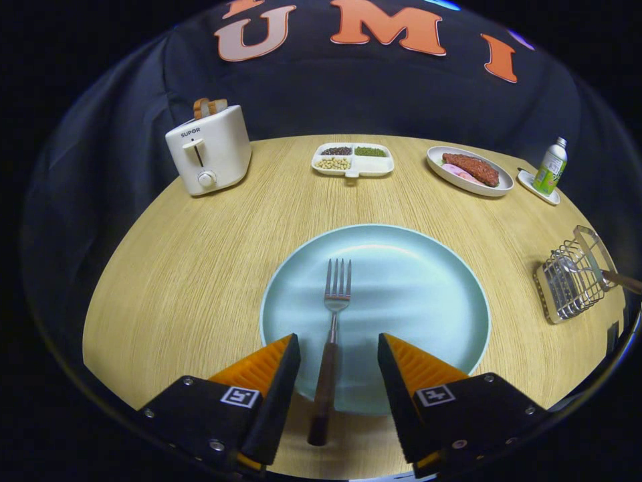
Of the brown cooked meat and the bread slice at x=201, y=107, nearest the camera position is the bread slice.
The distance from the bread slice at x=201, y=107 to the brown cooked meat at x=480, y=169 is 58.3 centimeters.
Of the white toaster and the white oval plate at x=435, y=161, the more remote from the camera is the white oval plate.
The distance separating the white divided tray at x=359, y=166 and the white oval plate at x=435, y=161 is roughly 18.1 centimeters.
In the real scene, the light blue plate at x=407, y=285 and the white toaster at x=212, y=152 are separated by 37.0 centimeters, point to point.
